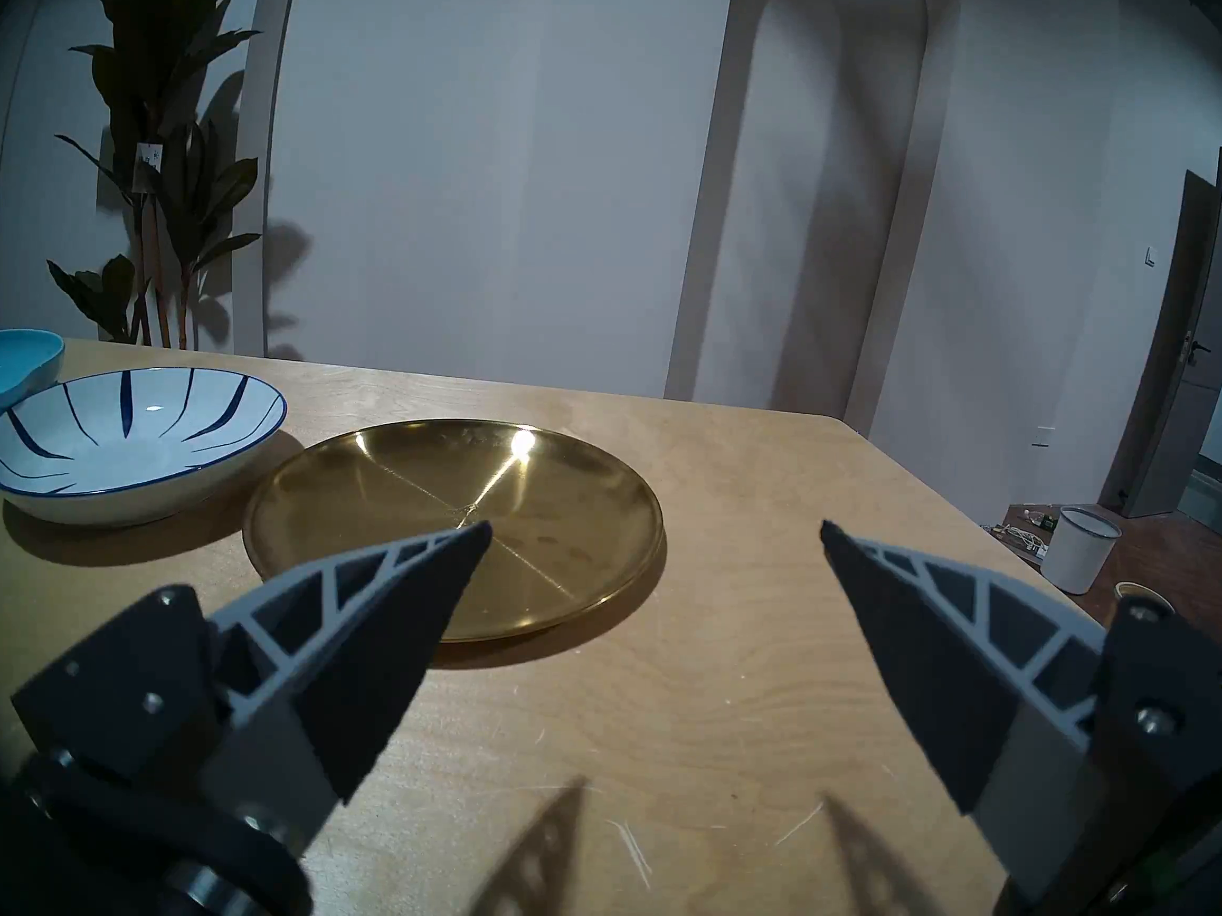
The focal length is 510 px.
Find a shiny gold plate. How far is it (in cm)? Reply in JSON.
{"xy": [453, 499], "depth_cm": 31.0}
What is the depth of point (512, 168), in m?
1.540
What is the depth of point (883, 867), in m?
0.138
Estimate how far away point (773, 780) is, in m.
0.171
